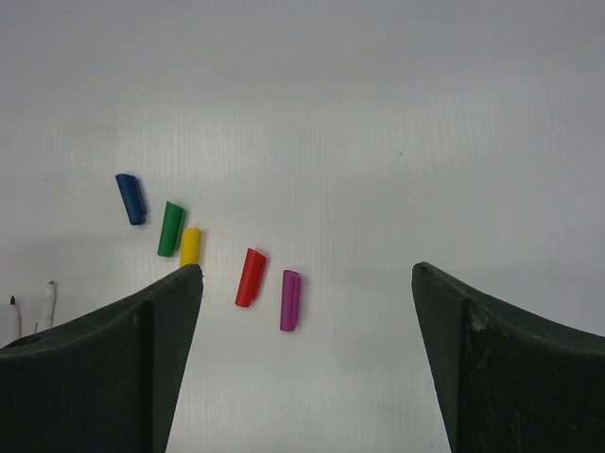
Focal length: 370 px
**Suppose the purple cap at 290,290 stays put and the yellow cap at 192,235 gets nudged toward it. Seen from the camera, does the yellow cap at 192,235 slide right or left?**
right

**If someone who confuses left with right were asked to point at the object on the left here, which would they point at, the yellow cap at 192,235 or the purple cap at 290,290?**
the purple cap

